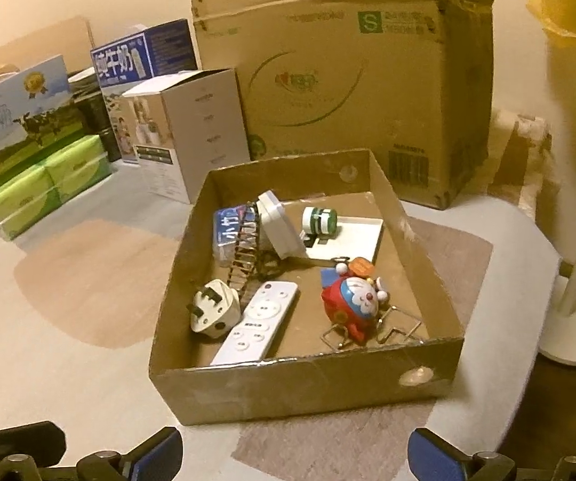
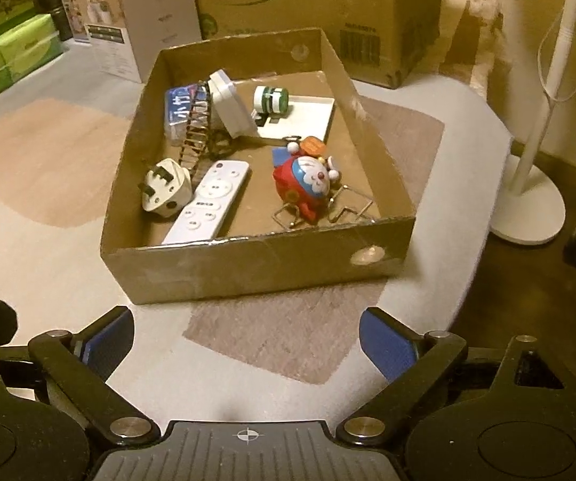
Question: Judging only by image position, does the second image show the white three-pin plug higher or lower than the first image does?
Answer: higher

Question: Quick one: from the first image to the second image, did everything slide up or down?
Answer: up

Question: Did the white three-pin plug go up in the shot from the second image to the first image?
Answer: no

